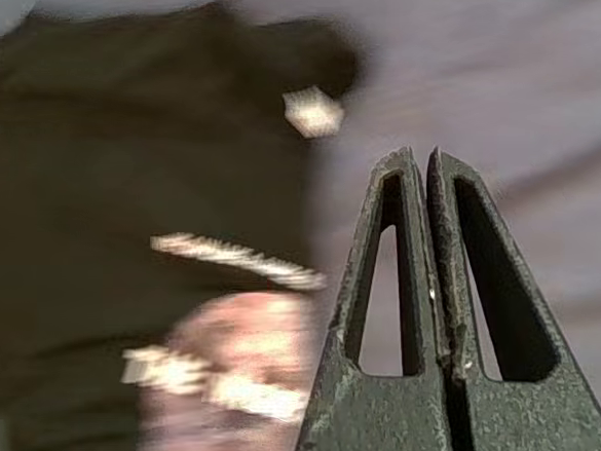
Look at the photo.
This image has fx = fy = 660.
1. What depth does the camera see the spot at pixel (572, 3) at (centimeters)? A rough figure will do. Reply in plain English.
In this image, the depth of the spot at pixel (572, 3) is roughly 41 centimeters.
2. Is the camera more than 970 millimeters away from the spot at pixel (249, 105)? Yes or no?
no
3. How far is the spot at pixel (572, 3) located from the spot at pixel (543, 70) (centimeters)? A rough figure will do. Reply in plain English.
The spot at pixel (572, 3) and the spot at pixel (543, 70) sit about 5 centimeters from each other.
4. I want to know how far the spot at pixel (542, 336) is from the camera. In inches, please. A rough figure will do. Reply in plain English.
From where the picture was taken, the spot at pixel (542, 336) is about 3 inches away.
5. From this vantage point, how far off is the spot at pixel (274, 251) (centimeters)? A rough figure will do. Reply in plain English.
The spot at pixel (274, 251) sits 42 centimeters from the camera.
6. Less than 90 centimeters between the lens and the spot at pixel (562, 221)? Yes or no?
yes
